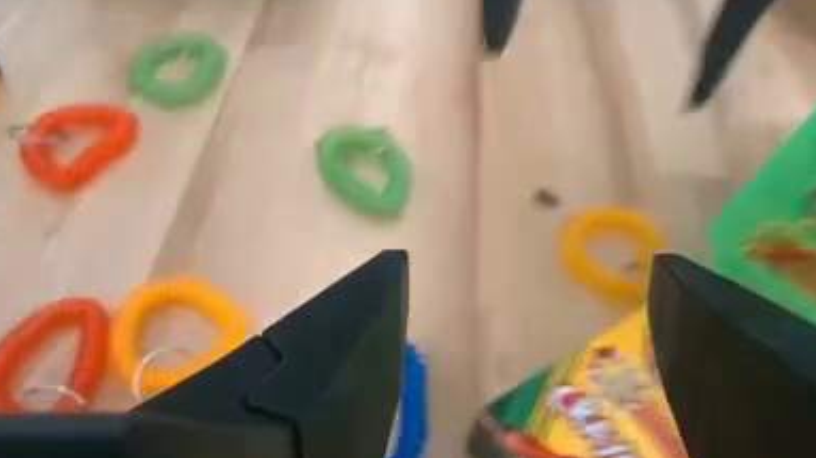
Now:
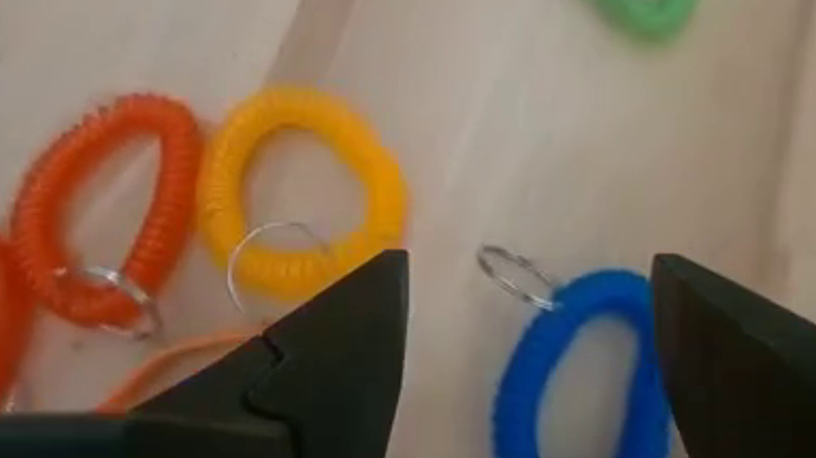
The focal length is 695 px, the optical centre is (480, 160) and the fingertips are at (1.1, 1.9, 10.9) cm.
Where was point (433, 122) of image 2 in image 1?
[260, 283]
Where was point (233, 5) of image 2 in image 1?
[122, 242]
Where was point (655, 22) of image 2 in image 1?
[384, 204]
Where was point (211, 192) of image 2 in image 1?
[118, 344]
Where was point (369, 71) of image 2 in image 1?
[216, 262]
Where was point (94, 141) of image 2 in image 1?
[32, 332]
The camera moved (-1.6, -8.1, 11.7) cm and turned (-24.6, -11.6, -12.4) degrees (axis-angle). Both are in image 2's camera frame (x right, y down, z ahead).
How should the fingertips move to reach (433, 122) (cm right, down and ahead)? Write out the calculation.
Match in image 1: (260, 283)
Lens distortion: small
Corrected for the turn = (260, 283) rotated by (24.6, 11.6, 12.4) degrees = (416, -53)
Shift in y = -53 - 122 = -175 px
Pixels from centre = -53 - 160 = -213 px
Depth = (focal length * move down - pixels from centre * move ahead) / shift = (695 * (-8.1) - (-213) * 11.7) / (-175) = (-5629.5 - (-2492.1)) / (-175) = -3137.4 / (-175) = 17.9 cm
Right of the camera = (x - centre x) * depth / focal length = (433 - 480) * 17.9 / 695 = -1.2 cm
Down from the camera = (y - centre y) * depth / focal length = (122 - 160) * 17.9 / 695 = -1.0 cm
Offset = (right, down, depth) - fingertips = (-1.2, -1.0, 17.9) - (1.1, 1.9, 10.9) = (-2.3, -2.9, 7.0) cm
If I closed now, would that point be between the fingertips? no
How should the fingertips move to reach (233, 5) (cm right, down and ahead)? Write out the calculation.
Match in image 1: (122, 242)
Lens distortion: small
Corrected for the turn = (122, 242) rotated by (24.6, 11.6, 12.4) degrees = (293, -122)
Shift in y = -122 - 5 = -127 px
Pixels from centre = -122 - 160 = -282 px
Depth = (focal length * move down - pixels from centre * move ahead) / shift = (695 * (-8.1) - (-282) * 11.7) / (-127) = (-5629.5 - (-3299.4)) / (-127) = -2330.1 / (-127) = 18.3 cm
Right of the camera = (x - centre x) * depth / focal length = (233 - 480) * 18.3 / 695 = -6.5 cm
Down from the camera = (y - centre y) * depth / focal length = (5 - 160) * 18.3 / 695 = -4.1 cm
Offset = (right, down, depth) - fingertips = (-6.5, -4.1, 18.3) - (1.1, 1.9, 10.9) = (-7.6, -6.0, 7.4) cm
If I closed now, would that point be between the fingertips? no
